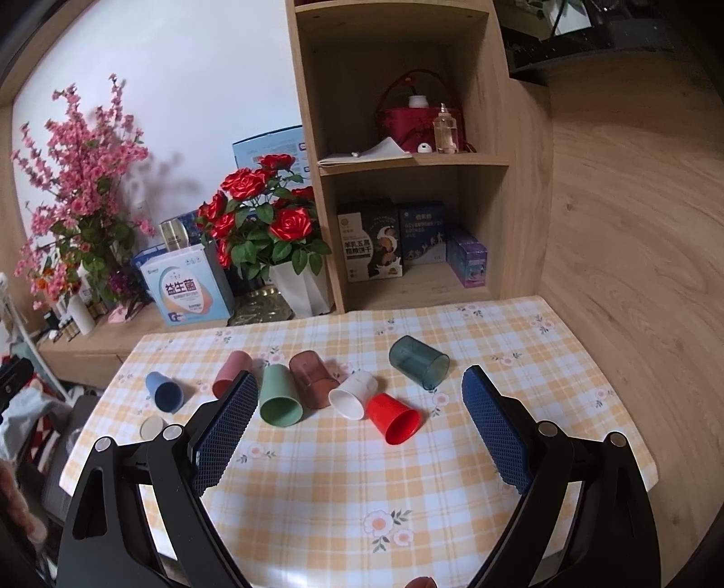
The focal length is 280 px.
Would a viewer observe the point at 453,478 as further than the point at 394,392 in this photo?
No

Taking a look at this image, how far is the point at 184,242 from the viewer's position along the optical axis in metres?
0.774

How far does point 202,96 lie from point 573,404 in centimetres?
131.7

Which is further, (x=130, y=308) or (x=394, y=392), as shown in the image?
(x=130, y=308)

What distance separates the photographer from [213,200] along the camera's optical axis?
533mm

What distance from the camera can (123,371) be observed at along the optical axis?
578mm

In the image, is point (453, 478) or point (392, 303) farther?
point (392, 303)

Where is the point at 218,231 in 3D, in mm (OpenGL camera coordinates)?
(-278, 138, -501)

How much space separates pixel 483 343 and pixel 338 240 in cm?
43.0

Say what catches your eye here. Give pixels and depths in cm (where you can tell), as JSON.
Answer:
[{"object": "white cup", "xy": [354, 397], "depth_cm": 40.5}, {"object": "teal cup", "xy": [418, 362], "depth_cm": 44.4}, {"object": "green cup", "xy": [279, 397]}, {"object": "red cup", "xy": [395, 418]}]

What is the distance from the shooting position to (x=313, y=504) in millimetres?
308

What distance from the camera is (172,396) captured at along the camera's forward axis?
0.475 m

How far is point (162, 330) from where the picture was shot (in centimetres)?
79.8

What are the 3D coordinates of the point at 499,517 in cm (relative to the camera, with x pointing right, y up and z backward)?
(18.5, -28.2, -24.5)

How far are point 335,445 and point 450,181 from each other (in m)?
0.833

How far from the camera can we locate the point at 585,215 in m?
0.413

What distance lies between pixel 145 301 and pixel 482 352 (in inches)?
50.39

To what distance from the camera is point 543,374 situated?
0.436 m
